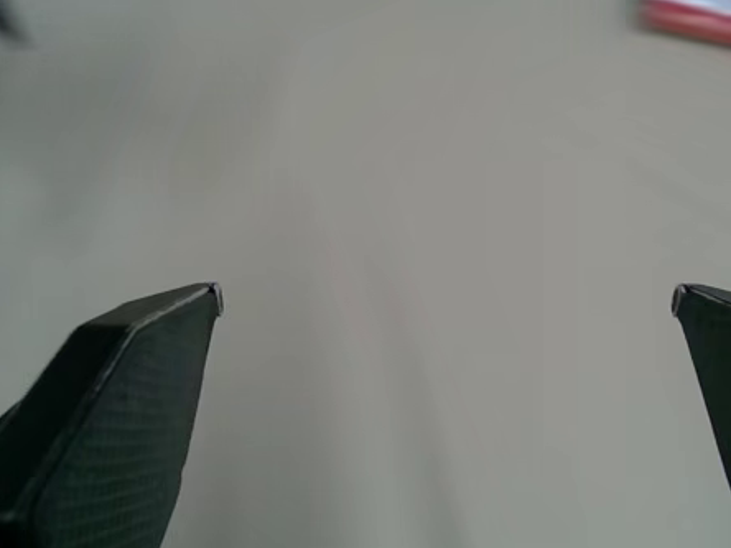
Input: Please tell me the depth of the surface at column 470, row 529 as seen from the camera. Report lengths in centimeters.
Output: Roughly 22.2 cm.
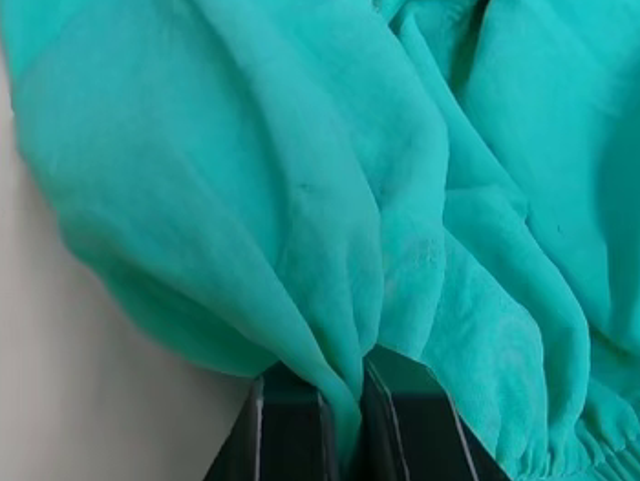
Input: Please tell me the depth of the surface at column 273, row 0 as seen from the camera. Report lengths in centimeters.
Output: Roughly 12.6 cm.
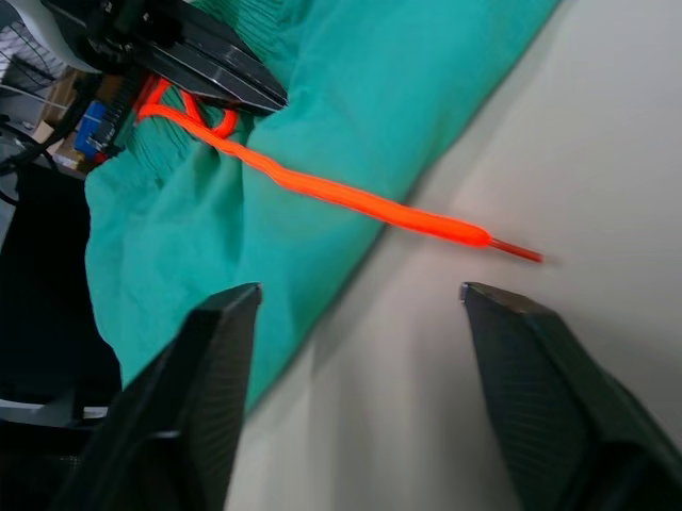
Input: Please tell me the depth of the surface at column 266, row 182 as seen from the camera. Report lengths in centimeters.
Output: Roughly 13.8 cm.
